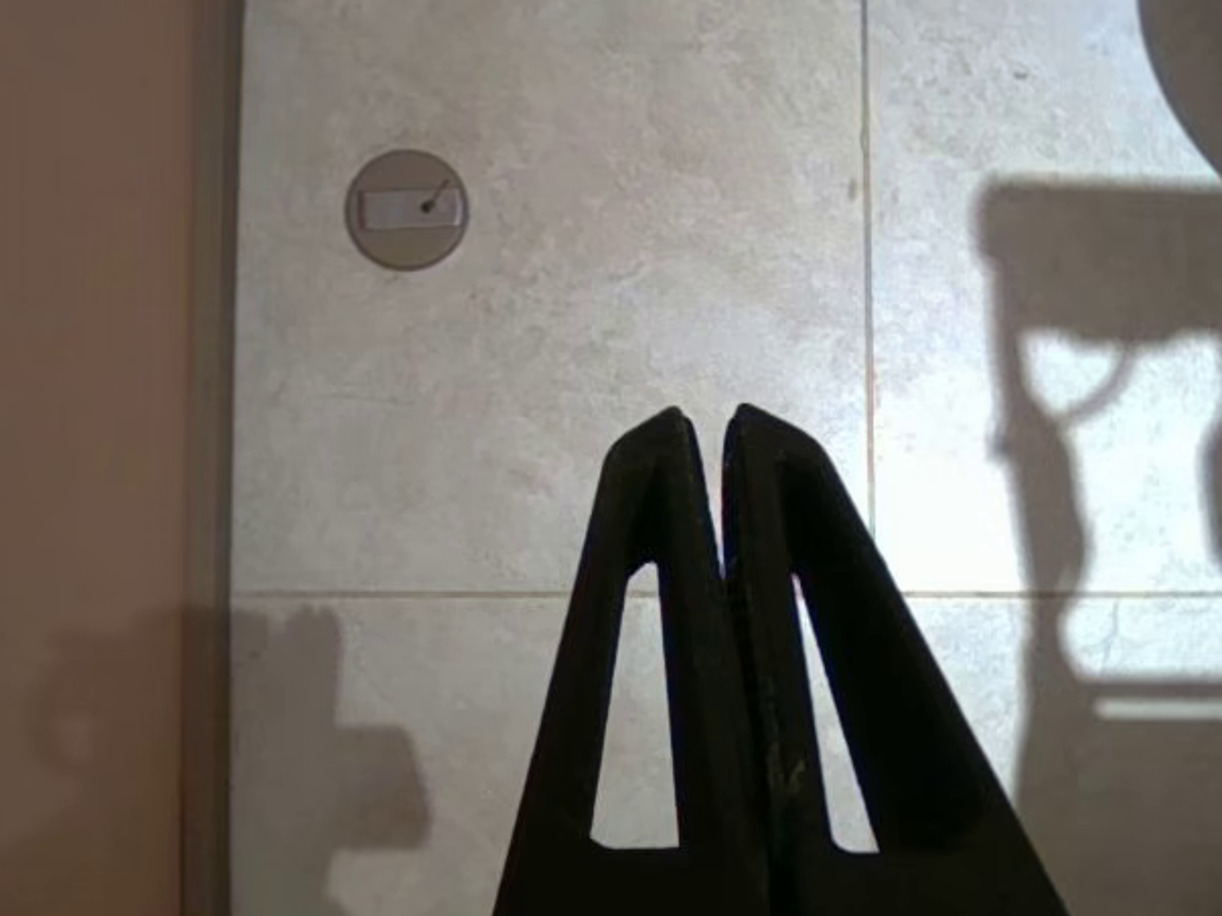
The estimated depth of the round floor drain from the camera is 630 mm.
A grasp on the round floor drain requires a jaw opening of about 57 mm.
